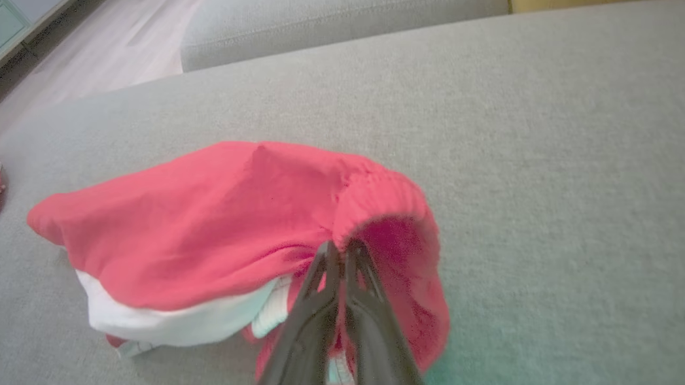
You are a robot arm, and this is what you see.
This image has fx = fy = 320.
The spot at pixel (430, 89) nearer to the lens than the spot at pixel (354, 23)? yep
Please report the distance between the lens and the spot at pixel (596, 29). about 27.9 centimeters
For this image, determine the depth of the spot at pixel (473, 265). about 17.1 centimeters
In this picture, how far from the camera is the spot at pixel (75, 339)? about 20.8 centimeters
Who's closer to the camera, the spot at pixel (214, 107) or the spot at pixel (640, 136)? the spot at pixel (640, 136)
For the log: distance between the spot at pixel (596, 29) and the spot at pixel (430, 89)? about 15.5 centimeters
